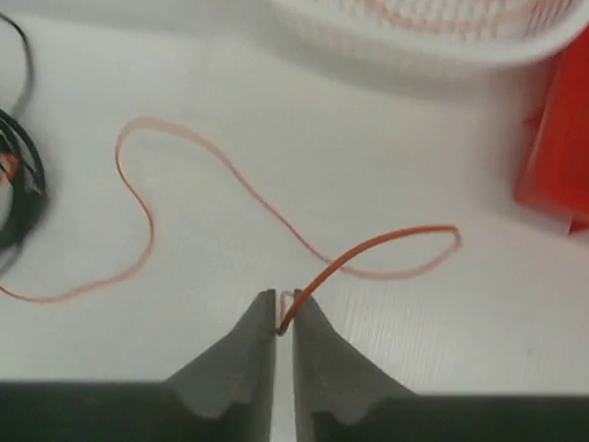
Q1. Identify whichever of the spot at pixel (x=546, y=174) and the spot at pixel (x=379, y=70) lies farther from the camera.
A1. spot at pixel (x=379, y=70)

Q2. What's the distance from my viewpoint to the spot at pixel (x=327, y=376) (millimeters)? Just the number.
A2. 83

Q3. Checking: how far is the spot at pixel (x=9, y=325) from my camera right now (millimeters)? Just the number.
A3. 361

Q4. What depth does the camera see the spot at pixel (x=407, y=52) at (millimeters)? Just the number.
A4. 334

